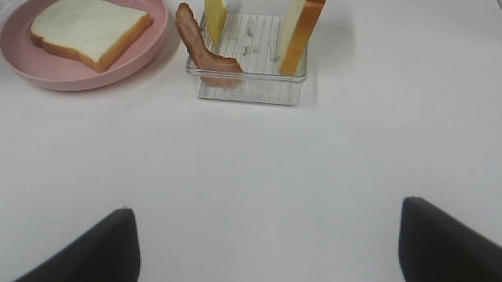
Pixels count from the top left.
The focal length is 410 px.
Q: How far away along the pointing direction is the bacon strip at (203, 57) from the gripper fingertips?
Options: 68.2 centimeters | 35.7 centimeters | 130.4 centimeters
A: 35.7 centimeters
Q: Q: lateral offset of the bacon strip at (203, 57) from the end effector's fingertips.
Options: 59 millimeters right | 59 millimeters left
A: 59 millimeters left
